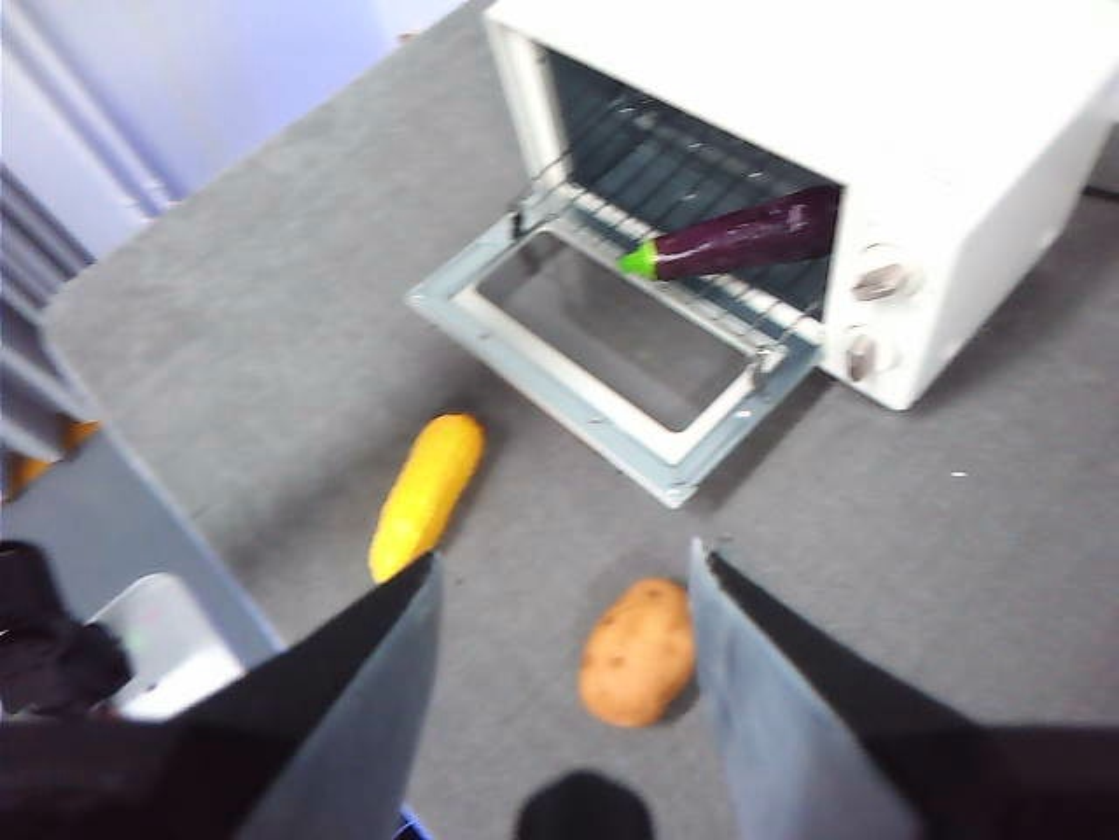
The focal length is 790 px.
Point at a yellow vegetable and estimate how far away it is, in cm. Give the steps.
Location: (429, 492)
Endpoints: (394, 484), (453, 514)
Size in the image = √((453 − 394)² + (514 − 484)²) = 66 px
Real size ≈ 4.7 cm
Distance from the camera = focal length × real size ÷ size in the image = 790 × 4.7 ÷ 66 = 56.3 cm
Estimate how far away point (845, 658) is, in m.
0.095
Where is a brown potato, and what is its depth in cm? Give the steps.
Location: (637, 650)
Endpoints: (636, 581), (636, 727)
Size in the image = 727 − 581 = 146 px
Real size ≈ 8.4 cm
Distance from the camera = focal length × real size ÷ size in the image = 790 × 8.4 ÷ 146 = 45.5 cm
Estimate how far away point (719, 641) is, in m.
0.113
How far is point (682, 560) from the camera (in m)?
0.538
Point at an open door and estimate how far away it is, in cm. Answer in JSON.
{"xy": [611, 373], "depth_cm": 62.5}
